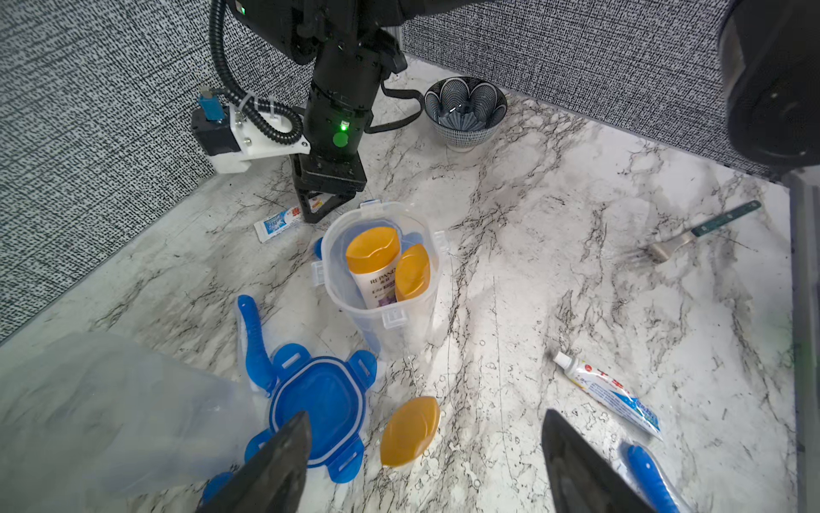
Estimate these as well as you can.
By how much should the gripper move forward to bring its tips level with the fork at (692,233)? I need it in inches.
10 in.
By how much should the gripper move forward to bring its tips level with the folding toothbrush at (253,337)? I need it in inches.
6 in.
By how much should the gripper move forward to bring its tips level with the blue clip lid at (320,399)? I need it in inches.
5 in.
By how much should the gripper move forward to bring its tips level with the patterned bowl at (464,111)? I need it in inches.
16 in.
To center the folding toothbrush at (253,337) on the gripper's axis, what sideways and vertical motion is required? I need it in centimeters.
Left by 16 cm, down by 10 cm.
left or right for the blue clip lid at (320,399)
Left.
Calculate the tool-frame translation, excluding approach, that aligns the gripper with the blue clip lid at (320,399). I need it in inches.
Left by 4 in, down by 5 in.
